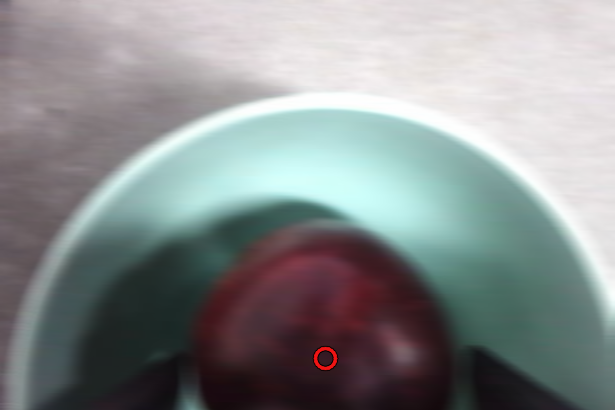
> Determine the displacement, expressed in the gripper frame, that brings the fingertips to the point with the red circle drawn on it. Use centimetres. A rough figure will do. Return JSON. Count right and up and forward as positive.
{"right_cm": 0, "up_cm": 2, "forward_cm": -2}
